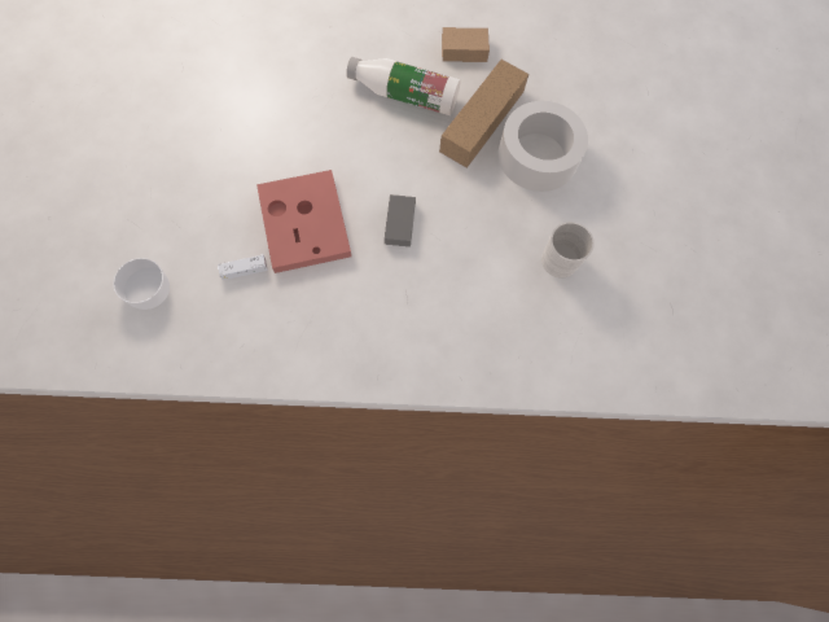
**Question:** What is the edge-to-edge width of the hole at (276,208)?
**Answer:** 2.5 cm

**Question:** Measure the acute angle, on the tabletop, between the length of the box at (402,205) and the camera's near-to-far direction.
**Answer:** 1°

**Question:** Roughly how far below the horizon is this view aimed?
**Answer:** 71°

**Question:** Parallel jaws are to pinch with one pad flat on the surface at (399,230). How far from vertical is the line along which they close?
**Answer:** 0°

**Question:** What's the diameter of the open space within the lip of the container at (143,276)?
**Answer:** 5.8 cm

